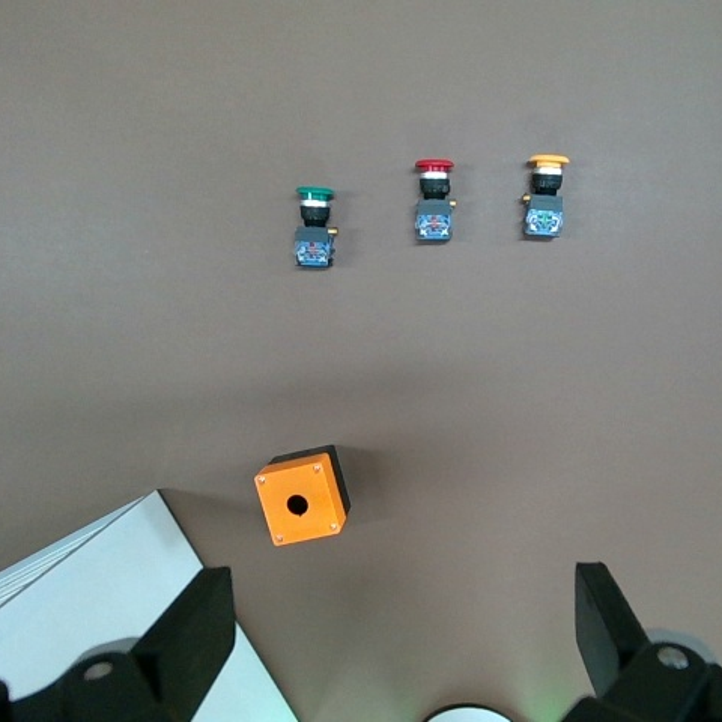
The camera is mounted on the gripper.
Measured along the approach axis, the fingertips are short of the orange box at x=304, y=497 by 0.409 metres.
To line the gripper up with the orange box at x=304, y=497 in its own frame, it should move 0.124 metres to the left and 0.122 metres down.
